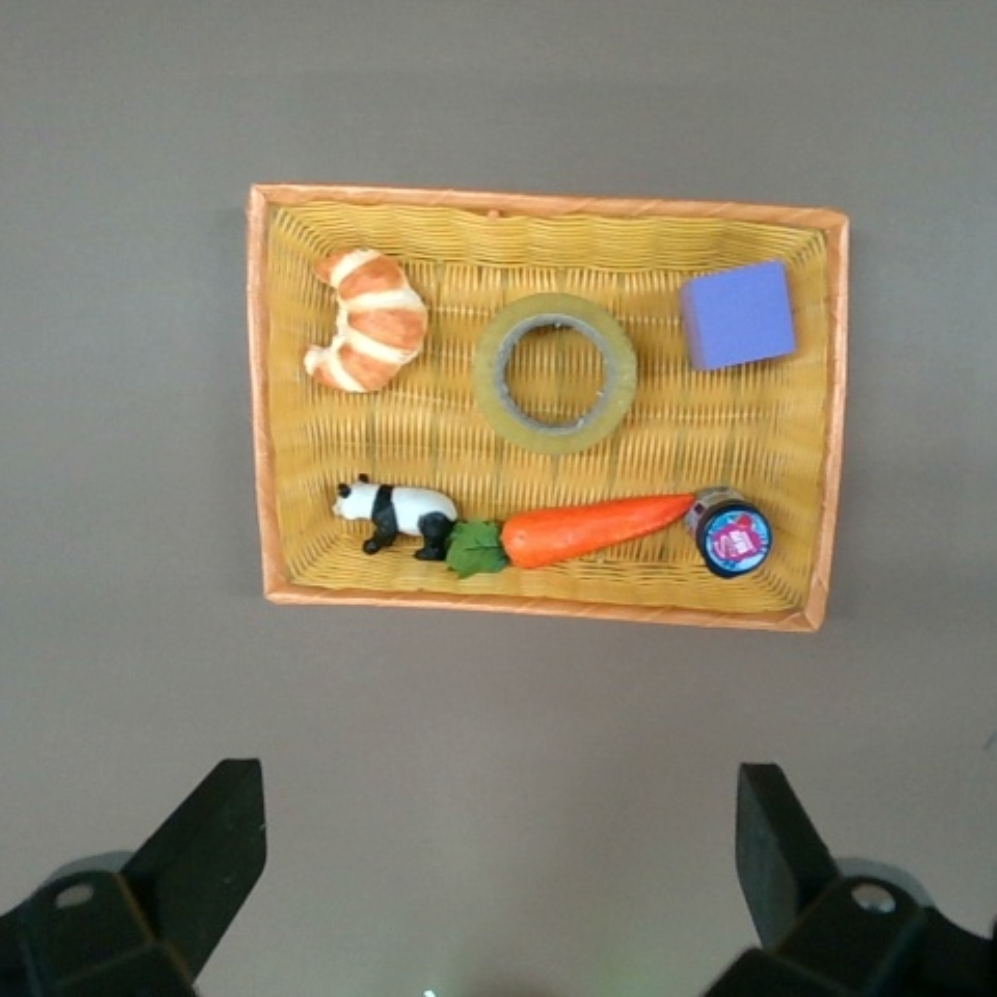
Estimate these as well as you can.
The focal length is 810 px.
distance from camera to the basket at (755,426)?
=> 23.5in from the camera.
Please work out how wide the tape at (532,312) is.
=> Roughly 4.3in.
how long is the basket at (755,426)
=> Around 15.7in long.
